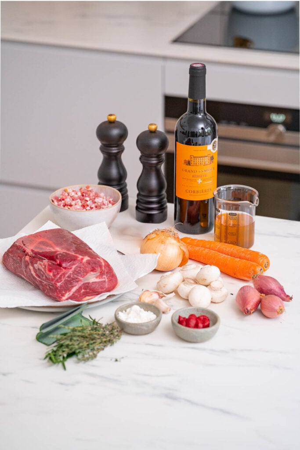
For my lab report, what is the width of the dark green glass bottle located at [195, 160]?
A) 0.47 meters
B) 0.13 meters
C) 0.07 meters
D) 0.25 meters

C

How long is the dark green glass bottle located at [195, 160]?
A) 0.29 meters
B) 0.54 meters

A

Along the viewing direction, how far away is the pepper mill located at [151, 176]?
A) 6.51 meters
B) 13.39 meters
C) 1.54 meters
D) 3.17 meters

C

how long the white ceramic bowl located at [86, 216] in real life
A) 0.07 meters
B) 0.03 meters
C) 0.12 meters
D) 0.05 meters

C

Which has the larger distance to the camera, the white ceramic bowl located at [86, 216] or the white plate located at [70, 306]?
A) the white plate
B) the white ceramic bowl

B

